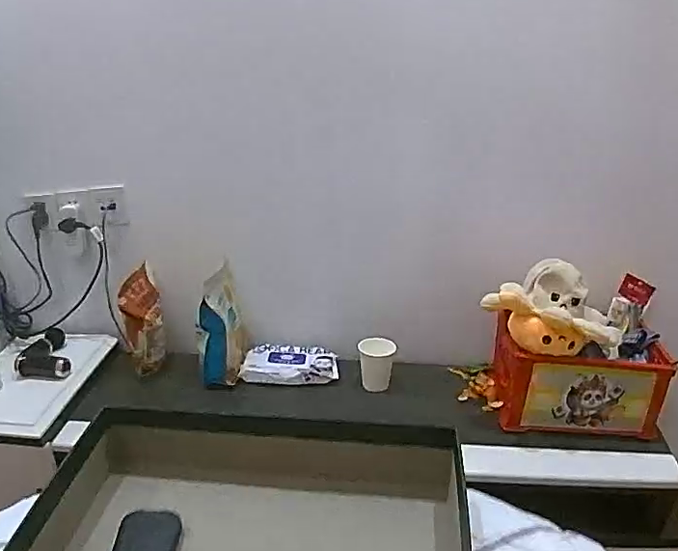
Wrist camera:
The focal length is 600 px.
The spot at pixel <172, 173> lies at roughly 118.2 centimetres from the camera.
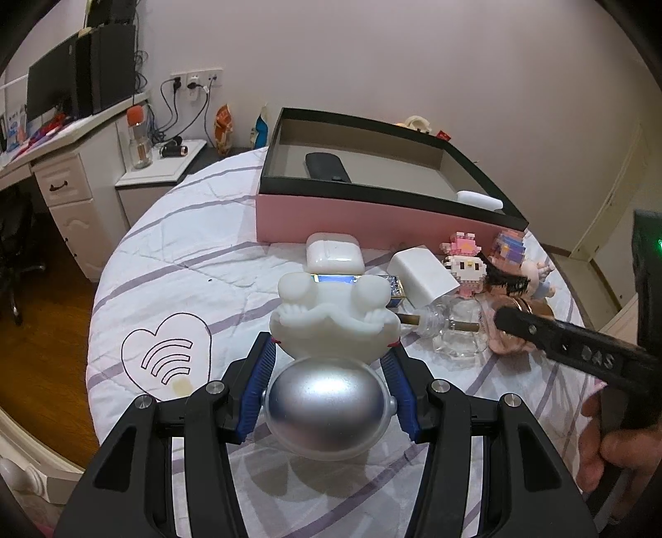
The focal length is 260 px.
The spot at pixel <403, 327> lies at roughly 17.2 centimetres from the camera.
